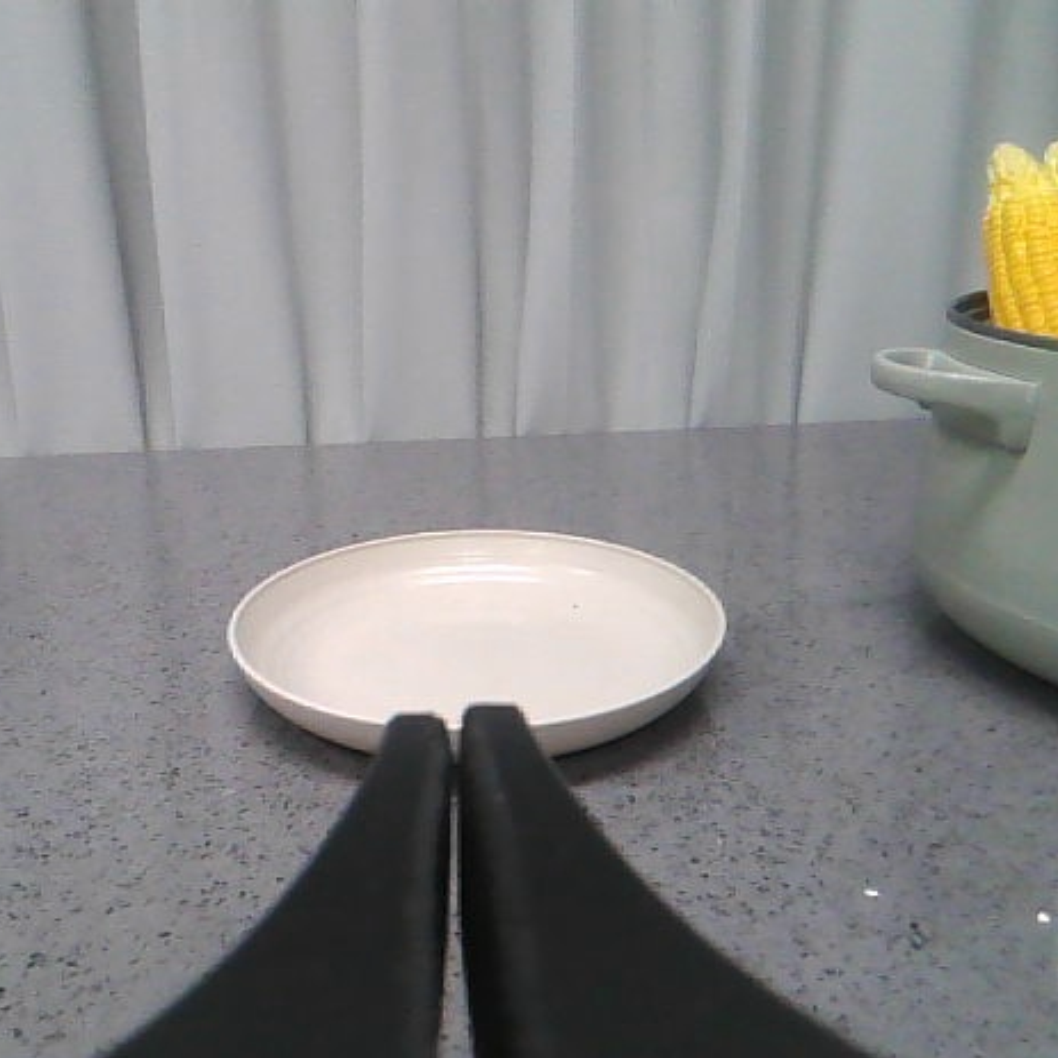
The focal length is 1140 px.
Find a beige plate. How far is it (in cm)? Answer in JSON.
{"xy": [590, 634], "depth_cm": 48.5}
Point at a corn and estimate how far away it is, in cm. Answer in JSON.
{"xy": [1052, 275], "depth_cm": 43.8}
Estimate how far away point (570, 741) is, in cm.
37.9
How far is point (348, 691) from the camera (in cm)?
44.0
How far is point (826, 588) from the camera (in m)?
0.544
